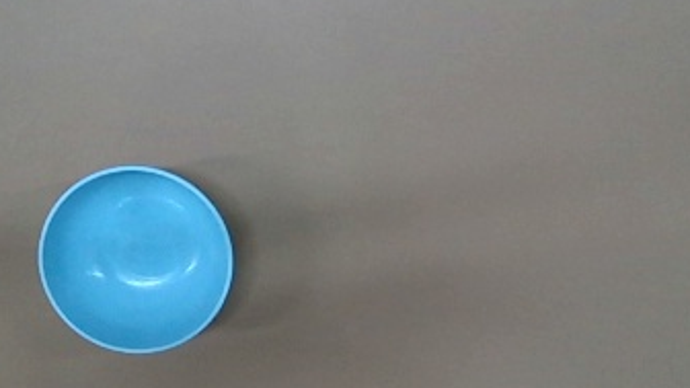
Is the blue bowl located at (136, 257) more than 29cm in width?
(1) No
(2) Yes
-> 1
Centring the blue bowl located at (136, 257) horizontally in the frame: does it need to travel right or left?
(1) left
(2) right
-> 2
